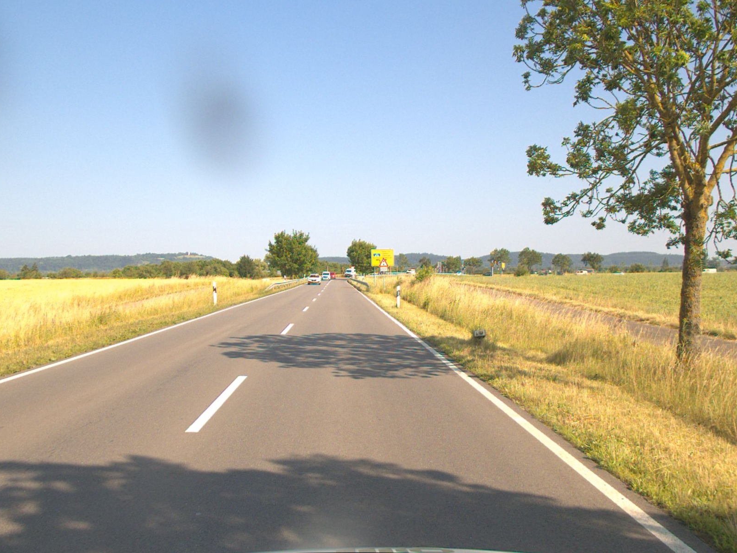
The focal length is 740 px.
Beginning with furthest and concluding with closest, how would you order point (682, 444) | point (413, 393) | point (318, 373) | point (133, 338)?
point (133, 338) → point (318, 373) → point (413, 393) → point (682, 444)

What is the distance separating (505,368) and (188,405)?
5.43 meters

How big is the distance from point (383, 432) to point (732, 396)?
4804 mm

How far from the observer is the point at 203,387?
10.1 m

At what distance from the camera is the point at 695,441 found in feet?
24.5

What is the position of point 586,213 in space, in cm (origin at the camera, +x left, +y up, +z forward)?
(-394, 109, 1354)

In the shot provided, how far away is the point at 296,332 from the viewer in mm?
19491

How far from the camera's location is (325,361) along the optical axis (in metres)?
13.1

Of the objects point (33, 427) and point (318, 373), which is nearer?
point (33, 427)

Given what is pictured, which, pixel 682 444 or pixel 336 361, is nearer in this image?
pixel 682 444

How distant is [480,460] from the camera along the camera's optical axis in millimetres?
6293

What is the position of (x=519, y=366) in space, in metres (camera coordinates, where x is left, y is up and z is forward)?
(-2.53, -1.43, 12.53)

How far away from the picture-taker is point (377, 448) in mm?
6623

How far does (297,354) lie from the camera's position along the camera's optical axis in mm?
14348

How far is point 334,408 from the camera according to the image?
8.59m

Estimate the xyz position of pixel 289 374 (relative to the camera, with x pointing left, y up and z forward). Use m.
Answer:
(1.22, -1.45, 11.54)

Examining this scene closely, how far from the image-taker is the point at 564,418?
7.84 meters

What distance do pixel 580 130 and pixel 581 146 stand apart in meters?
0.36

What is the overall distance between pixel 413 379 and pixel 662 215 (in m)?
6.10

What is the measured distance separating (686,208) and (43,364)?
11.3m

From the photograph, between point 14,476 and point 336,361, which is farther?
point 336,361

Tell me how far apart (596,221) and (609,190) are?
1.89ft

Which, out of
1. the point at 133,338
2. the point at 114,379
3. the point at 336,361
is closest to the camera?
the point at 114,379
